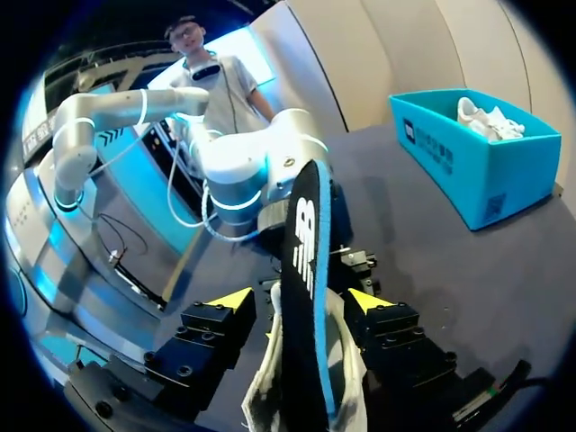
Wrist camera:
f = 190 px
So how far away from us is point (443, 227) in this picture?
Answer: Approximately 23.0 cm.
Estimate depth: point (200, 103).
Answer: That's 42.9 cm.
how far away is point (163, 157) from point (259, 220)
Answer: approx 281.1 cm
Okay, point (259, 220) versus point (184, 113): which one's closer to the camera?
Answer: Point (259, 220) is closer.
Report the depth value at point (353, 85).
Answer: Approximately 124.1 cm.
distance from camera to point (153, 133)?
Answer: Somewhere near 185.6 cm.
